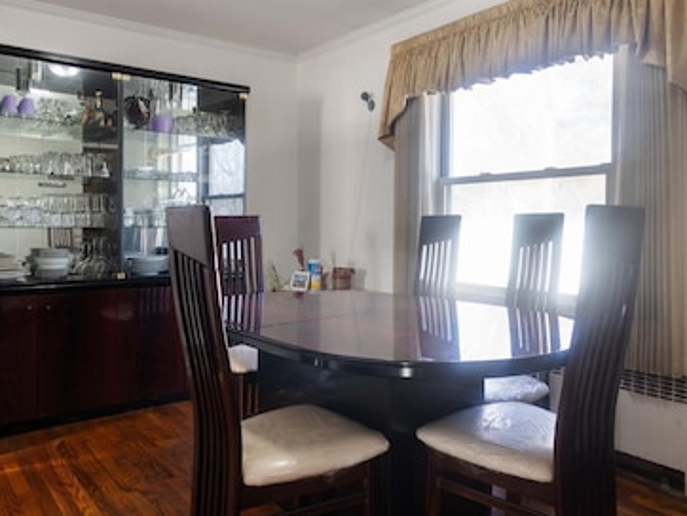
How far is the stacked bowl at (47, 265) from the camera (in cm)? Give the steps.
Edge pixels: (27, 260), (72, 260)
True span ≈ 26.2 cm
Span in the image = 72 − 27 = 45 px
Focal length ≈ 630 px
Distance from the camera = focal length × true span ÷ span in the image = 630 × 26.2 ÷ 45 = 366.8 cm
